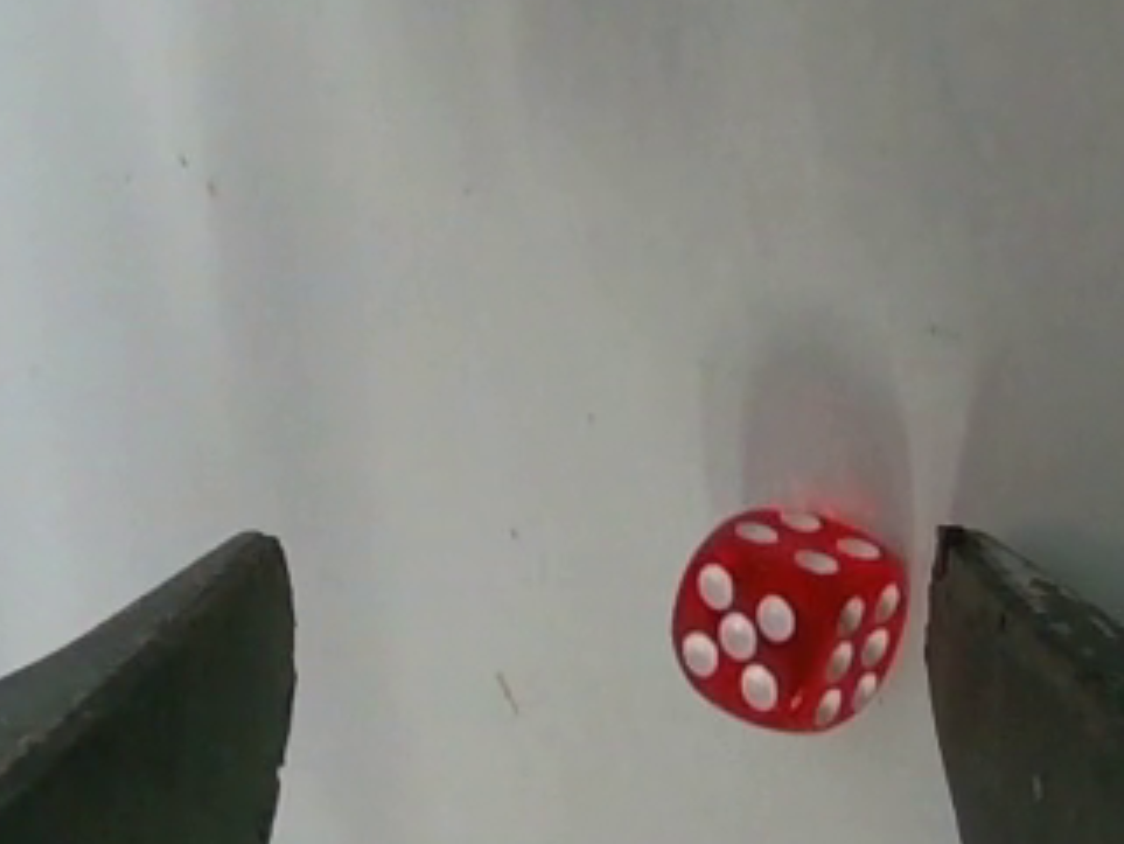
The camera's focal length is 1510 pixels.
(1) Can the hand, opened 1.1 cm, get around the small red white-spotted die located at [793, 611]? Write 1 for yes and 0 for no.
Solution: 0
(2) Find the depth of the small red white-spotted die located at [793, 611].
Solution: 14.6 cm
